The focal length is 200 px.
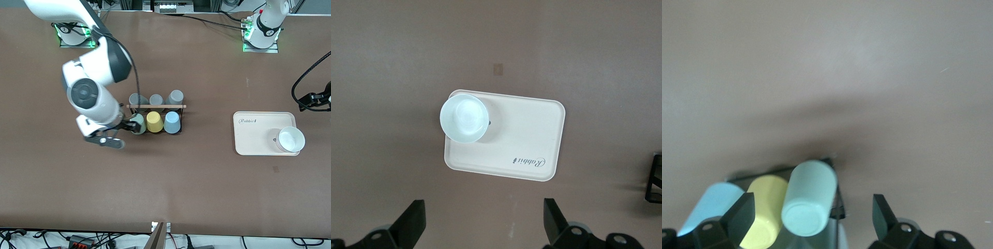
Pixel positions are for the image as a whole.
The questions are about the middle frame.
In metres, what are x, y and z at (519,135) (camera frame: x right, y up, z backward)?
(0.057, -0.024, -0.538)

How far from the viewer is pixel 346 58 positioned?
1.755 ft

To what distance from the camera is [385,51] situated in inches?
20.66

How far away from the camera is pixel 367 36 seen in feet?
1.712

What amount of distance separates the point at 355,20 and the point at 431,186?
1.592ft

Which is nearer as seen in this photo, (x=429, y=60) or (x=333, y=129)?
(x=429, y=60)

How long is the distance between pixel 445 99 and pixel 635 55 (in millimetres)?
489

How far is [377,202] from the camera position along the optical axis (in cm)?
59.9

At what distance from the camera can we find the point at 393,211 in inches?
23.67

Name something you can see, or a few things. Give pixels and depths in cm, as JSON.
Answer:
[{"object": "tray", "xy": [527, 135], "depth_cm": 53.6}, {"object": "bowl", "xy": [465, 118], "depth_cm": 52.5}]

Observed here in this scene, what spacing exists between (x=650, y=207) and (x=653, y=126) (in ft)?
0.738

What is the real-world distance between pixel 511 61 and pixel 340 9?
1.508ft

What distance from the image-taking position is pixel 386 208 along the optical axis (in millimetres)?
601

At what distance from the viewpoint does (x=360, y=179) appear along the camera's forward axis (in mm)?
591

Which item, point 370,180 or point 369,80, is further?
point 370,180

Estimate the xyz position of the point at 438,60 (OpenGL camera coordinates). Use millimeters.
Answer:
(-154, 171, -520)

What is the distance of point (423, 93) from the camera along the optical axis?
0.537m

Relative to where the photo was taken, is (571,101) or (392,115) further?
(392,115)
